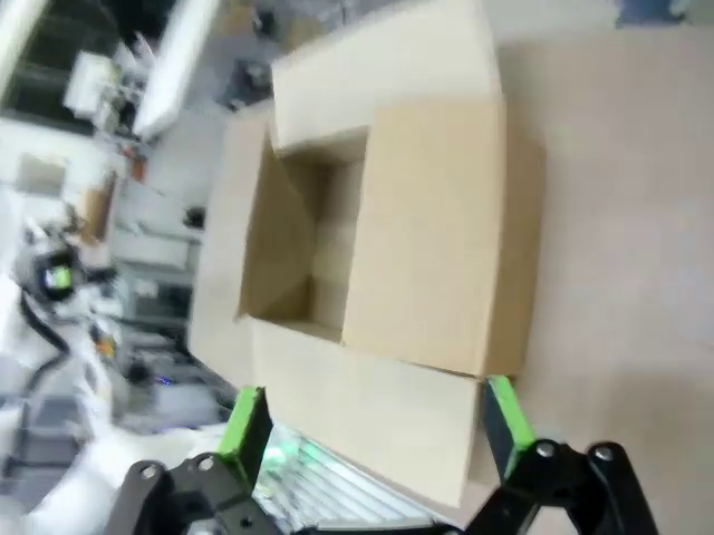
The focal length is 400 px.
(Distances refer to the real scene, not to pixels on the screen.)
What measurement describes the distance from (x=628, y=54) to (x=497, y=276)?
11.66 inches

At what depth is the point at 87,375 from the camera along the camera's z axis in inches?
80.37

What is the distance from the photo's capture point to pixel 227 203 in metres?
0.850

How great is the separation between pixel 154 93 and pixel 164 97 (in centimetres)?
23.8

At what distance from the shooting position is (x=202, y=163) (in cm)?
302.3

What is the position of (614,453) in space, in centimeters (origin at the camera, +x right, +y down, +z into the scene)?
(6.8, 4.7, 8.5)

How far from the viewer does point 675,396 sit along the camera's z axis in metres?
0.267

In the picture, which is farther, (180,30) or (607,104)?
(180,30)

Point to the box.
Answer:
(379, 224)

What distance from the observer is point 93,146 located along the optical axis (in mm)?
4342

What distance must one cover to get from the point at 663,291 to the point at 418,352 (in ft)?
0.758

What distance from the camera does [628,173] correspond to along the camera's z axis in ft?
1.047

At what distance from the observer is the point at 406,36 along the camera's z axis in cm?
37.4

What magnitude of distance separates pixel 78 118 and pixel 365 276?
5.594m

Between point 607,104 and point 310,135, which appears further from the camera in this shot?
point 310,135

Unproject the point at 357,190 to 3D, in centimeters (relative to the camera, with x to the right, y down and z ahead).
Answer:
(0.0, -12.2, 56.9)

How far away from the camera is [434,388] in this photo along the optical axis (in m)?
0.335
